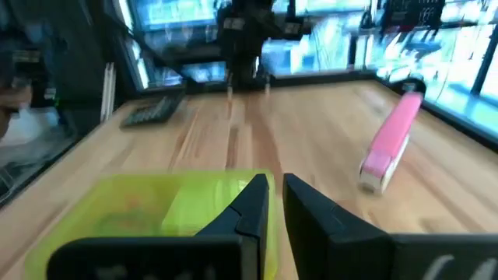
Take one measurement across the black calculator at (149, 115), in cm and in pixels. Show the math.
Actual size: about 13.9 cm
Edges: (123, 127), (180, 103)
Apparent size = sqrt((180 - 123)^2 + (127 - 103)^2) = 62 px
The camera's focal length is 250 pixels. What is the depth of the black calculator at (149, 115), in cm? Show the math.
Depth = focal length * actual size / apparent size = 250 * 13.9 / 62 = 56.0 cm
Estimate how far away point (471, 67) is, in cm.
290.9
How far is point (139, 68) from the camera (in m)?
0.74
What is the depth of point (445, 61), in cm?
296.4
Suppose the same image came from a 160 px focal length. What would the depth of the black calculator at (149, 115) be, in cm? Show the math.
Depth = focal length * actual size / apparent size = 160 * 13.9 / 62 = 35.9 cm
